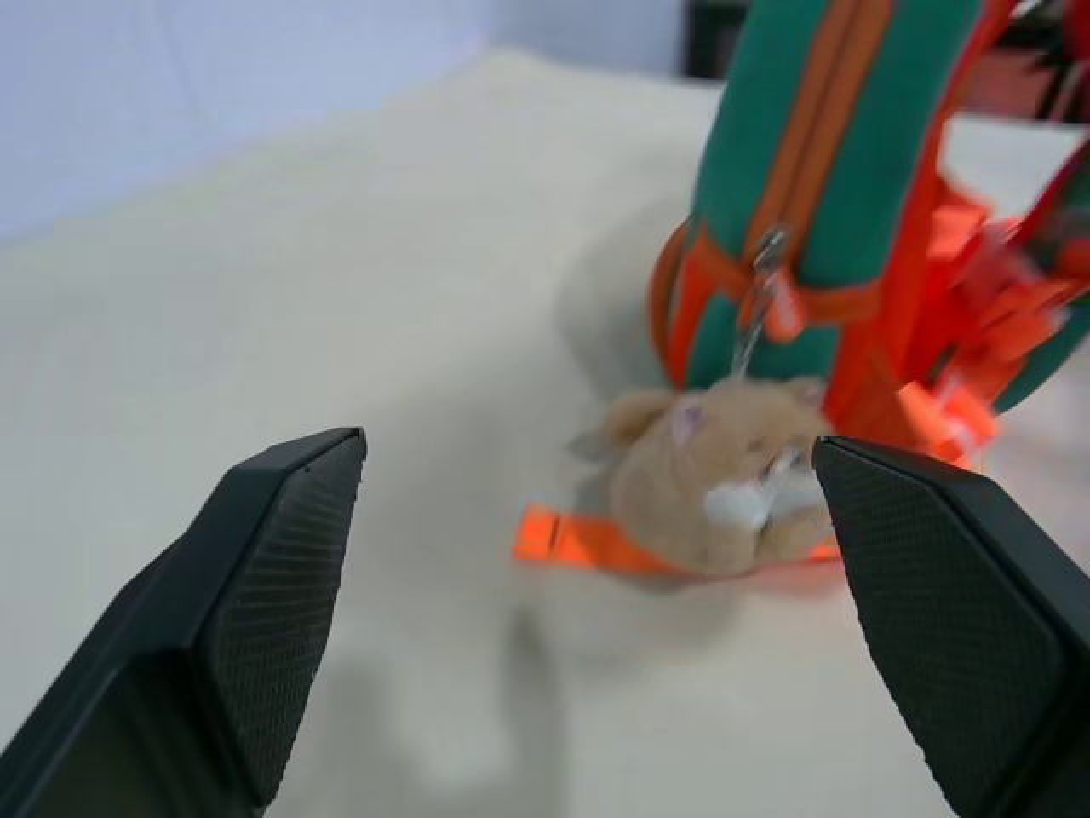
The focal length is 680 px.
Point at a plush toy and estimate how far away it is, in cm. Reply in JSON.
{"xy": [712, 484], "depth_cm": 19.7}
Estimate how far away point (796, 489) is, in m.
0.196
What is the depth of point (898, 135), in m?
0.169
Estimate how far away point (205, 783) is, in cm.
6.3
